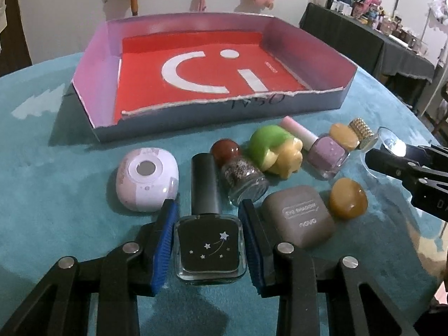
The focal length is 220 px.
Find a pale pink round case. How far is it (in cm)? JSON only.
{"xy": [147, 180], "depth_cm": 14.4}
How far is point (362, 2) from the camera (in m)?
1.07
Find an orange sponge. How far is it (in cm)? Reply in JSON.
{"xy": [348, 199], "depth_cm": 14.8}
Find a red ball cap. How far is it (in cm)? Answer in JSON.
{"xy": [226, 150], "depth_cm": 16.9}
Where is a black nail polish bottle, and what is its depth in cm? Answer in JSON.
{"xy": [210, 249], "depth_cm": 9.8}
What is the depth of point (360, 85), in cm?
34.1
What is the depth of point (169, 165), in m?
0.16
